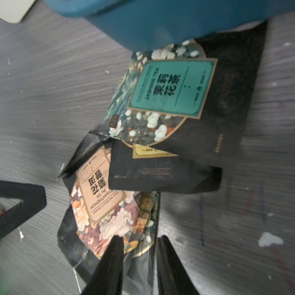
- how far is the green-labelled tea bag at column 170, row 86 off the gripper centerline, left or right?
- right by 1.5 centimeters
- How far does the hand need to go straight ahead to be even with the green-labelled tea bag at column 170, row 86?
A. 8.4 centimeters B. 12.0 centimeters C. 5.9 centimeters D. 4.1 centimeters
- D
